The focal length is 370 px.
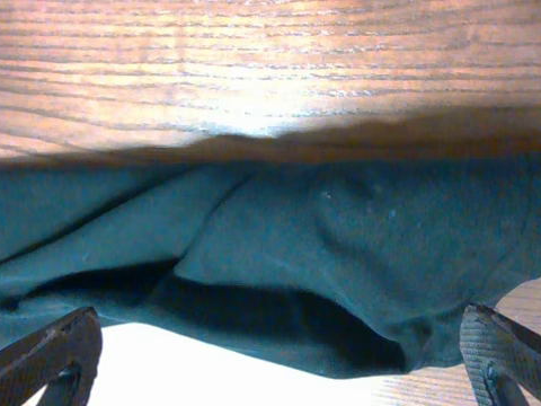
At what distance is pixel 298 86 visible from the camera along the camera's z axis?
0.632 feet

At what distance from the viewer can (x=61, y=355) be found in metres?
0.081

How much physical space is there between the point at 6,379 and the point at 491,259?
0.171 metres

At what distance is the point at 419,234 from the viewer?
0.161 m

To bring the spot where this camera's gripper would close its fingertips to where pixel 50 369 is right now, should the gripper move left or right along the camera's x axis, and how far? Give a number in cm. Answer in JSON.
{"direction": "left", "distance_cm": 4.8}

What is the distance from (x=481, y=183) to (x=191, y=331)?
0.552 feet

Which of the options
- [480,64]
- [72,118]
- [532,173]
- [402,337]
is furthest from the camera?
[72,118]

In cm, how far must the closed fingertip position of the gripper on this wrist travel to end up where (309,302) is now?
11.8

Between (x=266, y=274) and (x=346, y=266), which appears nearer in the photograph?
(x=346, y=266)

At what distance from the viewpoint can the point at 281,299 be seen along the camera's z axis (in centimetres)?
20.9

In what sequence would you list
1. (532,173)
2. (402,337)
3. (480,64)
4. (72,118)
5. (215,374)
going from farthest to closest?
(215,374) > (72,118) > (402,337) > (480,64) > (532,173)

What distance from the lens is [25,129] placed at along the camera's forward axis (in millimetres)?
245

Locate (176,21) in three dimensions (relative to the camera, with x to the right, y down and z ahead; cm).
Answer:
(-5.0, -9.7, 19.5)

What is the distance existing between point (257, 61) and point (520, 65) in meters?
0.126

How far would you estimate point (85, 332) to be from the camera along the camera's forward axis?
9.1 cm

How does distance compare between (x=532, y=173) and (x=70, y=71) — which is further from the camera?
(x=70, y=71)

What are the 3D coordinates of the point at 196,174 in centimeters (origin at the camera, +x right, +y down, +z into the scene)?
(-3.9, -1.5, 19.6)

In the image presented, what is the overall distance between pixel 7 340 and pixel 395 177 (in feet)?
0.992

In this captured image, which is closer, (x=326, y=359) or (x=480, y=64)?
(x=480, y=64)

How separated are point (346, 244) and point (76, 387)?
0.392 ft

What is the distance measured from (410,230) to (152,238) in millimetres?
138

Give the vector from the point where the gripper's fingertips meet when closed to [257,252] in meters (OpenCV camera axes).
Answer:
(-0.008, -0.010, 0.091)

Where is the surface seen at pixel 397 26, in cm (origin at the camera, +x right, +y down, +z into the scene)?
(6.0, -8.4, 17.1)

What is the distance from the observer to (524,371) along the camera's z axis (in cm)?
6.8

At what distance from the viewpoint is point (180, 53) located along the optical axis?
0.201m

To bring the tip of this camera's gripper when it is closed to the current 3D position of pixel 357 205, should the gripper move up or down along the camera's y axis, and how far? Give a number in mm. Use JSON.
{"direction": "up", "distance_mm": 33}

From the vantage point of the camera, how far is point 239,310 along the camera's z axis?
0.688 feet
